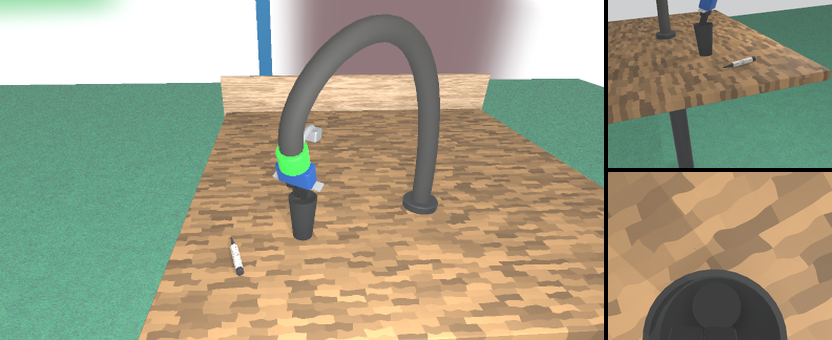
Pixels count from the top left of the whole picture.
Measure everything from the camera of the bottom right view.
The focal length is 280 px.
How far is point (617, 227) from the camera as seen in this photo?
232 mm

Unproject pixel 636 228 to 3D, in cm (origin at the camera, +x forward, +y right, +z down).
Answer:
(23.2, -7.0, -2.3)

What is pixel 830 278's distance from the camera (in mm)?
231

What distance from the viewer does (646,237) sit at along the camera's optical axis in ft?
0.759

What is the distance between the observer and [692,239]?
231 mm

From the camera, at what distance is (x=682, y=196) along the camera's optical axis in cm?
23.2

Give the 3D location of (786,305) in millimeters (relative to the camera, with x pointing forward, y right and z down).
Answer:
(230, 54, 41)

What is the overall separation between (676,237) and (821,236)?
0.386 feet

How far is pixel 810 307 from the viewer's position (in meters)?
0.230

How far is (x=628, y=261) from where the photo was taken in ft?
0.757

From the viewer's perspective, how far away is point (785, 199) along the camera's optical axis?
0.232 metres
